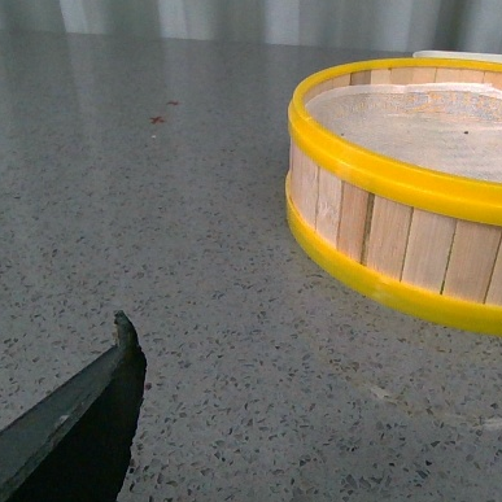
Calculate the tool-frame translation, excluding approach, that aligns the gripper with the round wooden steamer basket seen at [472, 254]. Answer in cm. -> right by 5.6 and down by 3.6
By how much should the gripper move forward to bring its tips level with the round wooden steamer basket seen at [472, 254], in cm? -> 9.7
